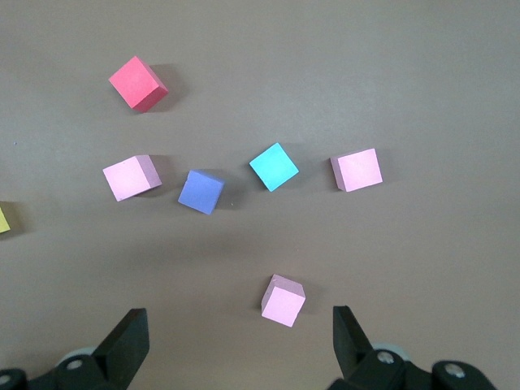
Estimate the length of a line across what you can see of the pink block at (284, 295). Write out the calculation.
Real size ≈ 7.9 cm
Opposite edges: (275, 321), (291, 280)
Size in the image = √((291 - 275)² + (321 - 280)²) = 44 px
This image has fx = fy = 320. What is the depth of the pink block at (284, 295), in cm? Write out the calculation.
Distance = focal length × real size / size in the image = 320 × 7.9 / 44 = 57.5 cm
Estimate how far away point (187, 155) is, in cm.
57.7
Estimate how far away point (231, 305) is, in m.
0.618
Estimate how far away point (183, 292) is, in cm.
61.4
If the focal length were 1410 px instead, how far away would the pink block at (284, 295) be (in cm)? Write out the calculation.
Distance = focal length × real size / size in the image = 1410 × 7.9 / 44 = 253.2 cm
